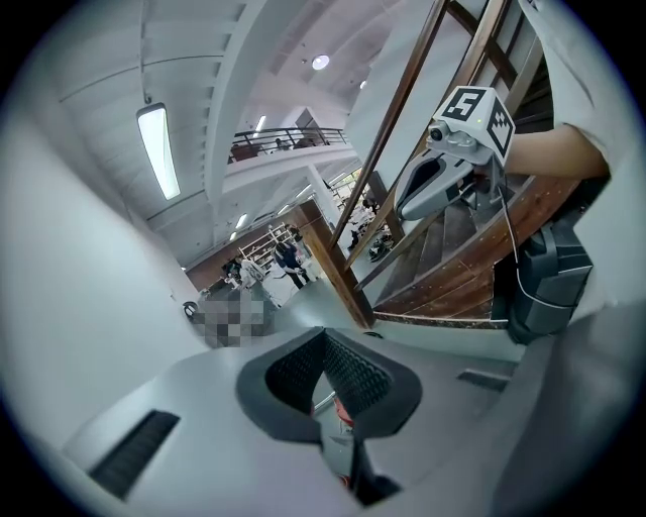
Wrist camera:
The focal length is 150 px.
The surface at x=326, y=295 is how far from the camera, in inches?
95.2 in
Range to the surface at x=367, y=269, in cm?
245.8 cm
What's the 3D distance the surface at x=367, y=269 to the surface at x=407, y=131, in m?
2.010 m
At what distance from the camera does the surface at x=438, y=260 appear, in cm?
86.0 cm
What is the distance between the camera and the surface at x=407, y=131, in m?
1.341 m
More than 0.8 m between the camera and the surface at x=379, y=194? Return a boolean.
true
